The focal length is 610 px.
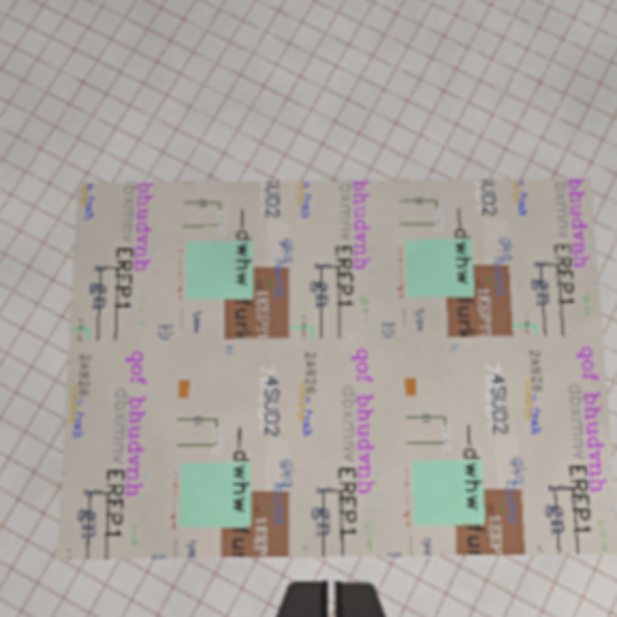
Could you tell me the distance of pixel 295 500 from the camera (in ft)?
1.050

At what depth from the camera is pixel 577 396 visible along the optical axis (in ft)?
1.080

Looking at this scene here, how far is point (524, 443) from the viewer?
0.324m

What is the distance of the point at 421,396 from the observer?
0.332 metres

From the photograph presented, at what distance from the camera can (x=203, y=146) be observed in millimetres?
371

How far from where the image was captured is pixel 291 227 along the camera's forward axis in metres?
0.357

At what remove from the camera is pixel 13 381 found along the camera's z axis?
13.42 inches

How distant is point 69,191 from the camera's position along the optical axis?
36.7cm
